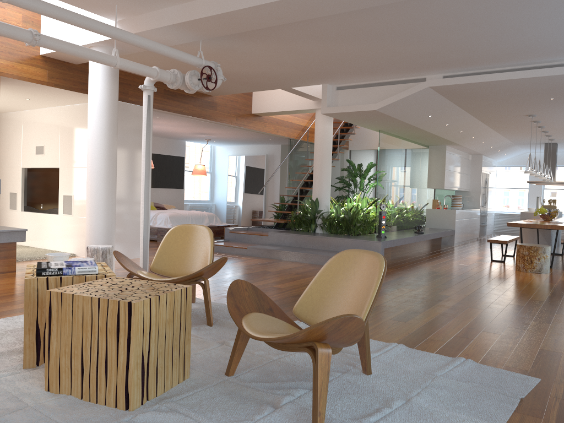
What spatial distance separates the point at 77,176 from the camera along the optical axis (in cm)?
730

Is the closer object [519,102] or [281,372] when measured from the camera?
[281,372]

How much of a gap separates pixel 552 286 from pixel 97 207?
5.62 m

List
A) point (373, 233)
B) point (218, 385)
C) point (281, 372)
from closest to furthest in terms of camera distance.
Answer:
point (218, 385)
point (281, 372)
point (373, 233)

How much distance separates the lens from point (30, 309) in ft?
9.05

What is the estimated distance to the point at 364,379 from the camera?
2.78m

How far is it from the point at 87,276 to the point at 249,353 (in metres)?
1.11

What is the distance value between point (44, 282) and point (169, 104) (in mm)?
5355

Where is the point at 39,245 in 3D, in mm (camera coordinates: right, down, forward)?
(-3905, 546, 7880)

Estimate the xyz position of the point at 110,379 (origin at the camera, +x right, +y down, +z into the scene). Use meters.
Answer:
(-0.81, 0.80, 2.31)

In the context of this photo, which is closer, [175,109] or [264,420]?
[264,420]

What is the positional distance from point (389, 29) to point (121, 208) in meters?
4.40

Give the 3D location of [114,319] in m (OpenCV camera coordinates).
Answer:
(-0.79, 0.51, 2.30)

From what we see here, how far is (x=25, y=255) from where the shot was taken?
22.7ft

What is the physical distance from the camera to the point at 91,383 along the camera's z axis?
7.74 ft

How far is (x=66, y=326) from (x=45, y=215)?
6.03 meters

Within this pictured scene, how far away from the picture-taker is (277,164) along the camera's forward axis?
1307 centimetres

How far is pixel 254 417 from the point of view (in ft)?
7.36

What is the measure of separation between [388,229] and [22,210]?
6542 mm

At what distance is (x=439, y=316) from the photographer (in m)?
4.36

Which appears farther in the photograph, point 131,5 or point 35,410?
point 131,5

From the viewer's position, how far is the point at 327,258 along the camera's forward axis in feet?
23.7

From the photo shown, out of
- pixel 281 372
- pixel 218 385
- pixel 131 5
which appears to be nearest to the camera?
pixel 218 385
